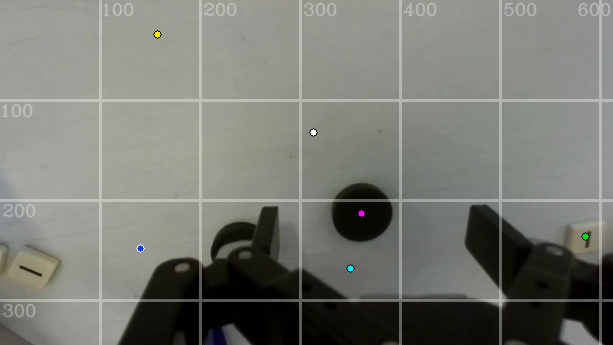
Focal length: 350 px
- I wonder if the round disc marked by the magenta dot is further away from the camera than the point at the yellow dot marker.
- yes
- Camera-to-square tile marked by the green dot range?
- 196 mm
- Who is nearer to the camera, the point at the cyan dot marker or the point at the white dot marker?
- the point at the white dot marker
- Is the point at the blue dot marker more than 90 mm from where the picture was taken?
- yes
